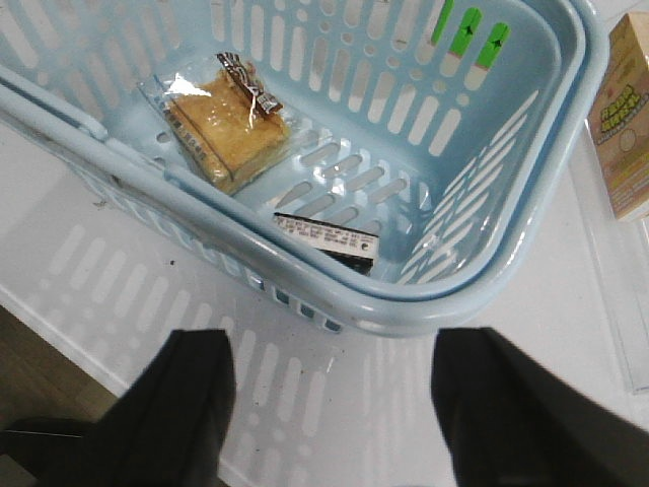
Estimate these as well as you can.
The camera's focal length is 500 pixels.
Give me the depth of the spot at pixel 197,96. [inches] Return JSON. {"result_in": 14.8}
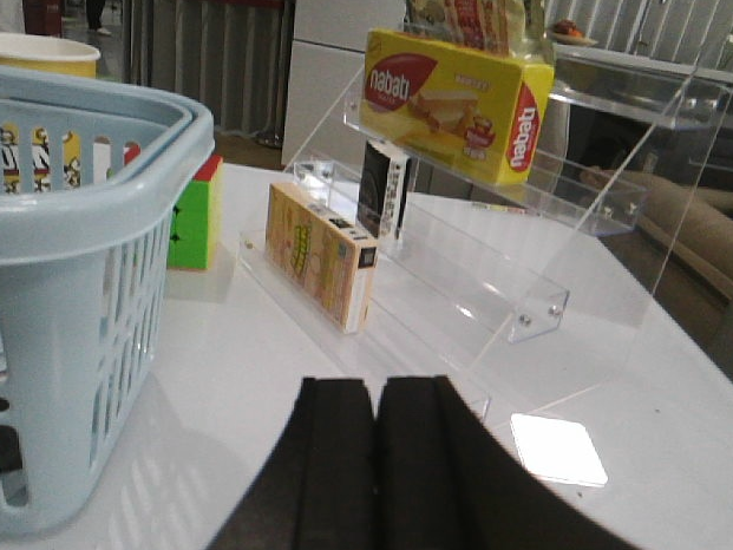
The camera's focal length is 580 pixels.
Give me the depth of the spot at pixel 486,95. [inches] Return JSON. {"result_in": 17.8}
